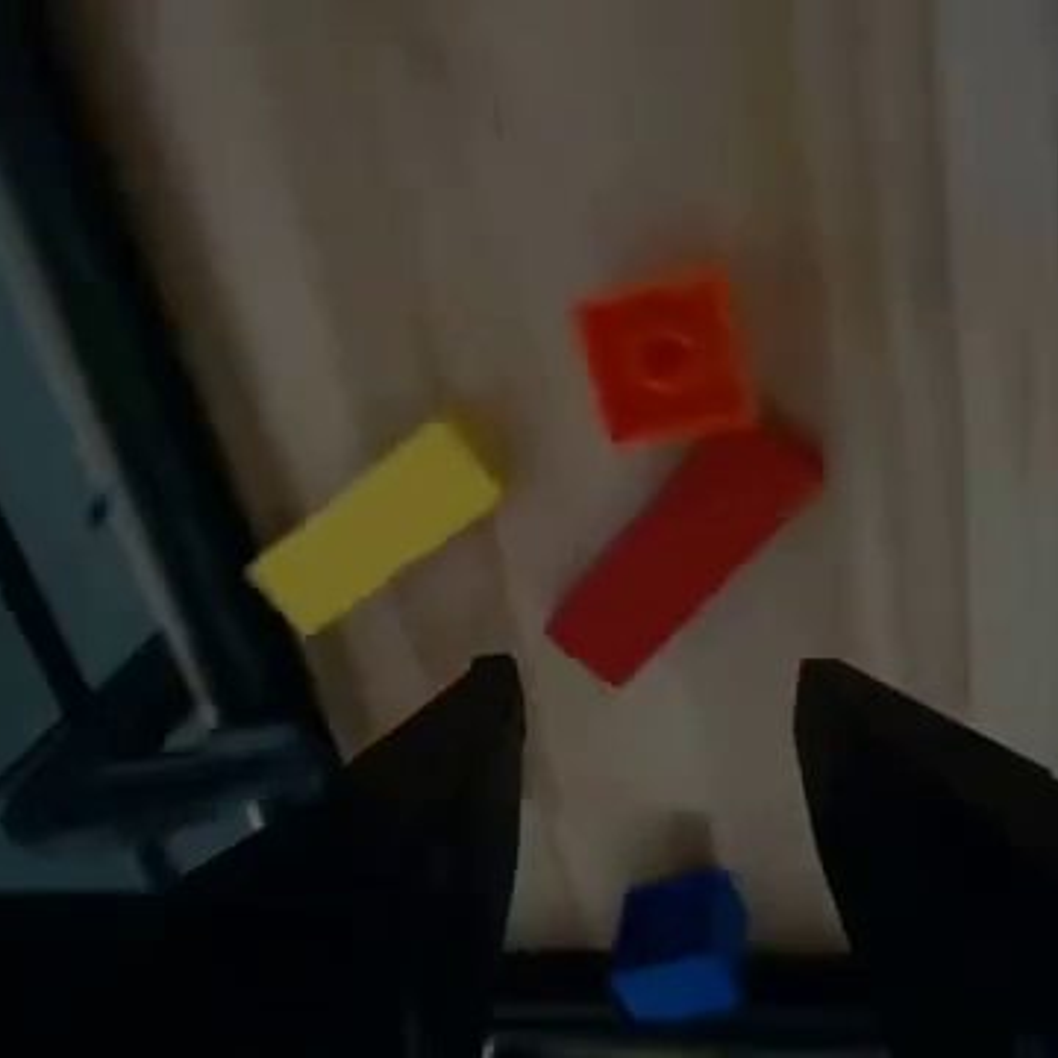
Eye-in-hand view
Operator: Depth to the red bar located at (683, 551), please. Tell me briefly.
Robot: Roughly 215 mm from the viewpoint.
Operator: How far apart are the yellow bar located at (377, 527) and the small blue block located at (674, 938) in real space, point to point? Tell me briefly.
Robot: Just about 139 mm.
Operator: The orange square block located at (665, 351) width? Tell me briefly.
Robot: Just about 31 mm.
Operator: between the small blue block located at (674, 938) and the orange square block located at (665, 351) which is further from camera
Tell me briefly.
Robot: It would be the small blue block.
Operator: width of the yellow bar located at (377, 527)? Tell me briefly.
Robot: That'd be about 23 mm.
